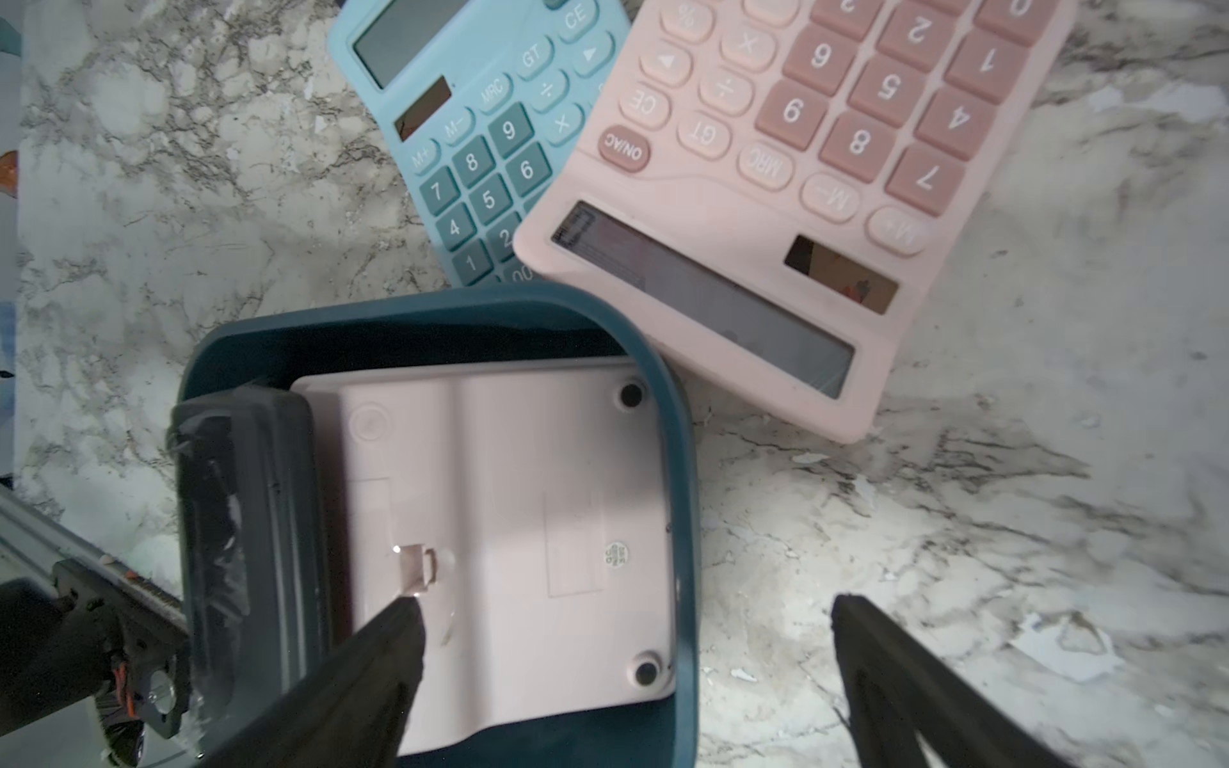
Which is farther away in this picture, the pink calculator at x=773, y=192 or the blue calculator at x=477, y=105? the blue calculator
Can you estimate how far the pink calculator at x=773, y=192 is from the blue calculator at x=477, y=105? 12.4 cm
